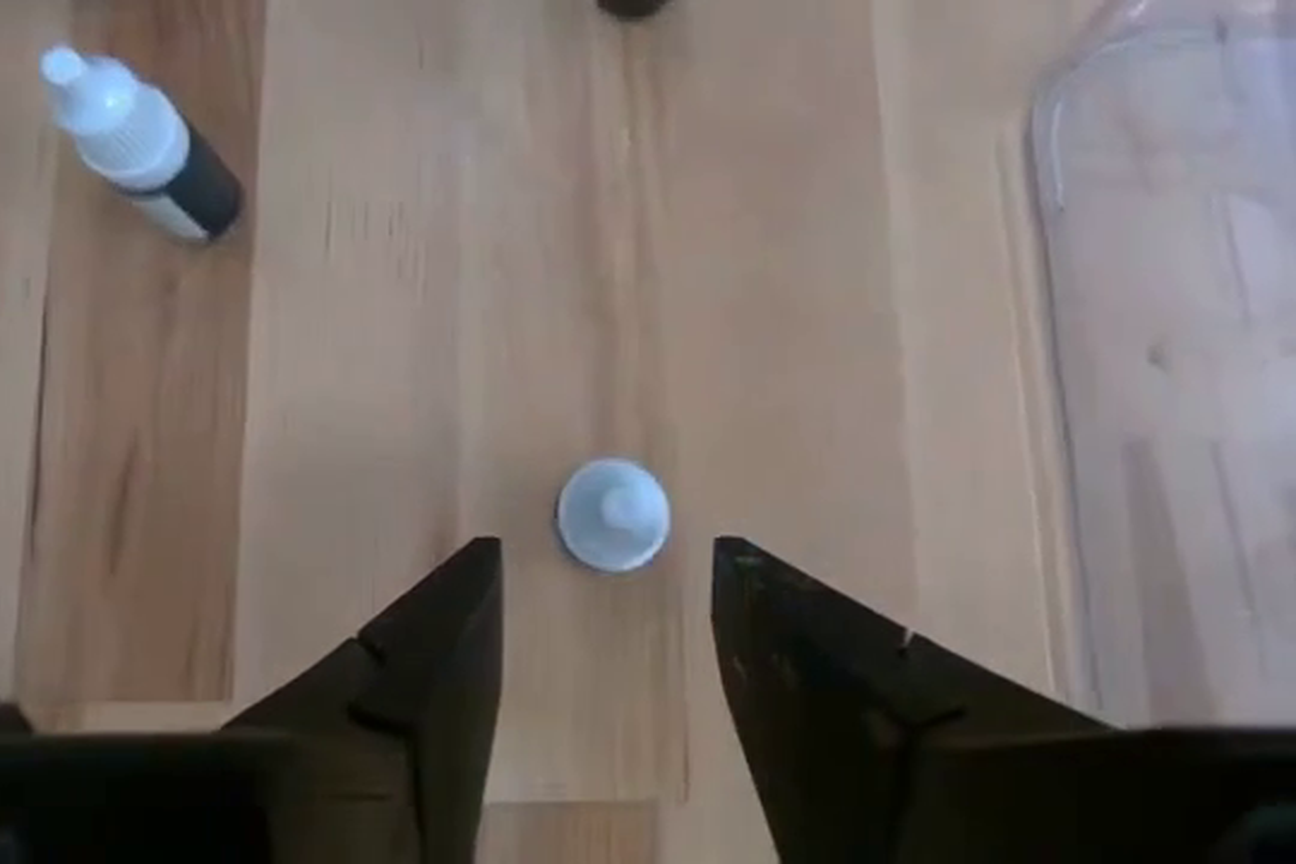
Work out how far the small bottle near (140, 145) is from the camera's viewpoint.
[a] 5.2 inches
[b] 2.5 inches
[a] 5.2 inches

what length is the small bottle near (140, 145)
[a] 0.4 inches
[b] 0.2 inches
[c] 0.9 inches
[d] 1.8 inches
[d] 1.8 inches

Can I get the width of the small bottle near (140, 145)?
0.7 inches

